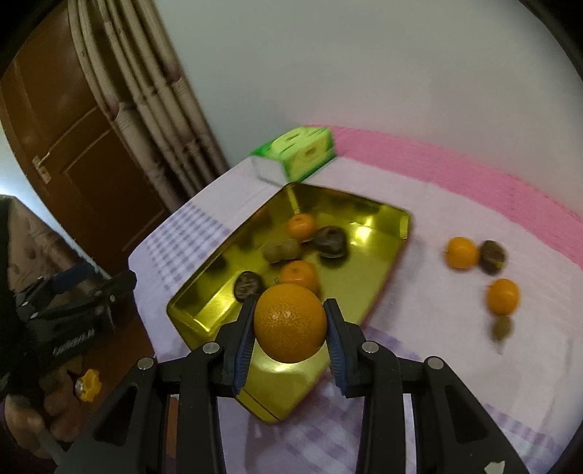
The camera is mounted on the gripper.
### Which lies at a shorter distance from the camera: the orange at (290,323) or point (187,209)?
The orange at (290,323) sits closer.

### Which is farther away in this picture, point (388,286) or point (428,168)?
Probably point (428,168).

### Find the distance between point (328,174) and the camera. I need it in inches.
Roughly 16.4 inches from the viewpoint.

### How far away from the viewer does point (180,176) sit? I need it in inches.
Around 41.8 inches.

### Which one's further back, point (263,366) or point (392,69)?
I'd go with point (392,69).

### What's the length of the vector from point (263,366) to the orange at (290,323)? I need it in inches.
6.0 inches

